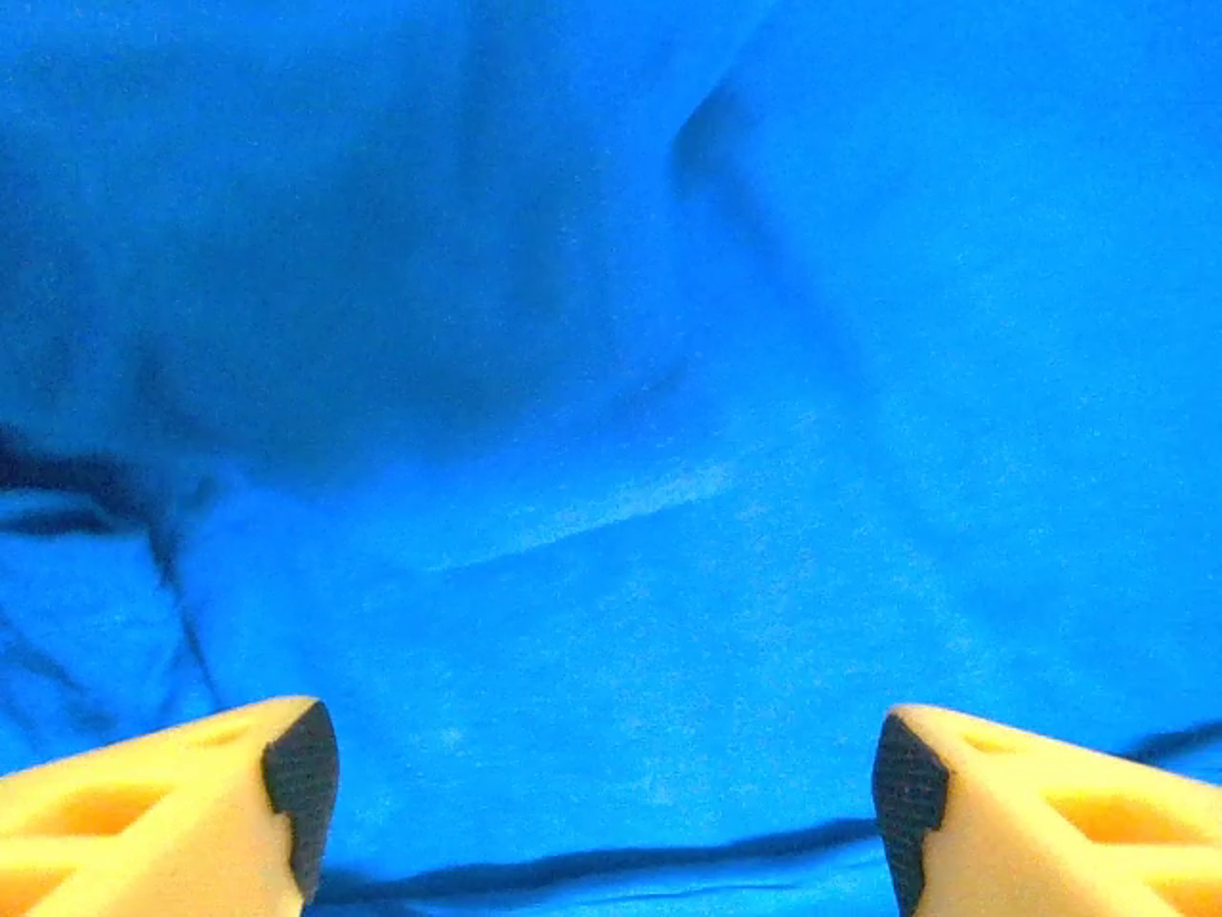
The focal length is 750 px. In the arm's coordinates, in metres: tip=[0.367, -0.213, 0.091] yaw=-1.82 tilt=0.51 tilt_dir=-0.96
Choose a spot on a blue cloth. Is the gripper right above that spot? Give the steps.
Blue cloth: pixel (707, 383)
Where the gripper would land: (486, 598)
Offset right in the image ≈ 0.052 m
Offset up in the image ≈ 0.047 m
Image right, in the arm's axes = (cos(yaw), sin(yaw)) = (cos(-1.82), sin(-1.82)) = (-0.247, -0.969)
Image up, in the arm's axes = (-sin(yaw), cos(yaw)) = (0.969, -0.247)
Move = offset right × image right + offset up × image up = 0.052 × (-0.247, -0.969) + 0.047 × (0.969, -0.247) = (0.033, -0.062) m
New position = tip + move = (0.367, -0.213) + (0.033, -0.062) = (0.400, -0.275) m
Length of the move = √(0.033² + (-0.062)²) = 0.070 m
Lined up (within 0.02 m)? 0.070 ≥ 0.02, so no
